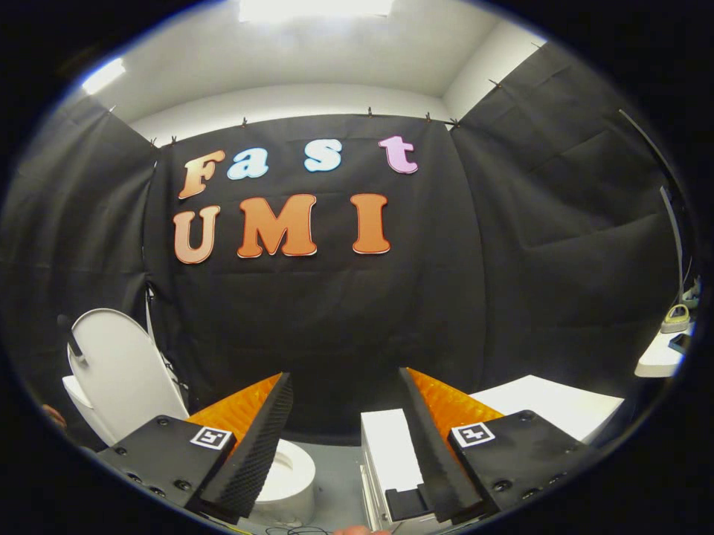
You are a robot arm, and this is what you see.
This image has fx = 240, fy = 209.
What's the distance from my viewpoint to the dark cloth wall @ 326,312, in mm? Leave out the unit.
1030
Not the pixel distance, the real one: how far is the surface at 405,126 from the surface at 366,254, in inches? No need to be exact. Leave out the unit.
36
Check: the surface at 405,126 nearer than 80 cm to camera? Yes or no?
No
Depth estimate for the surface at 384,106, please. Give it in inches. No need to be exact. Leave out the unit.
51
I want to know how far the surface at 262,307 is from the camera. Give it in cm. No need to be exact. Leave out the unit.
104
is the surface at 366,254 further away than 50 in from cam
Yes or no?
No
